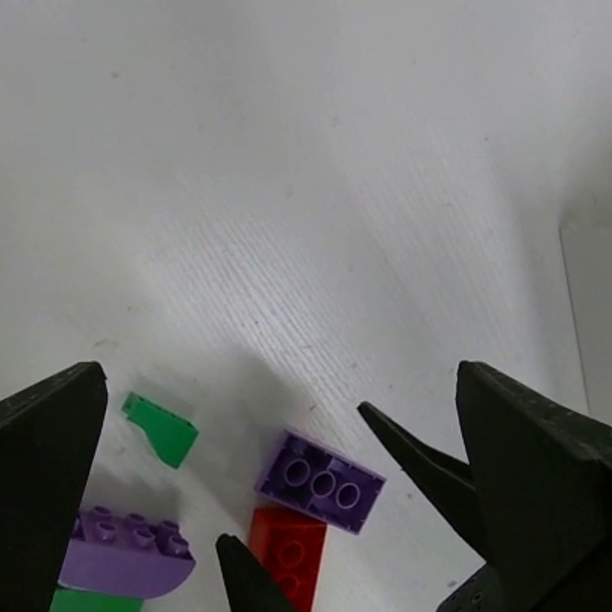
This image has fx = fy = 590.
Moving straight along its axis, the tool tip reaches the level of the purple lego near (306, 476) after 3.3 centimetres.
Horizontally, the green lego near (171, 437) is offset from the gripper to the left.
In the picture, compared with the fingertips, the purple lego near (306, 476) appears lower.
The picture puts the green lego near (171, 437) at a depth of 25.5 centimetres.
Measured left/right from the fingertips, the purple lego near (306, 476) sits 0.9 centimetres to the right.
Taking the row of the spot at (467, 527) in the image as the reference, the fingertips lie above it.
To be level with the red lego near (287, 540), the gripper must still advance 1.0 centimetres.
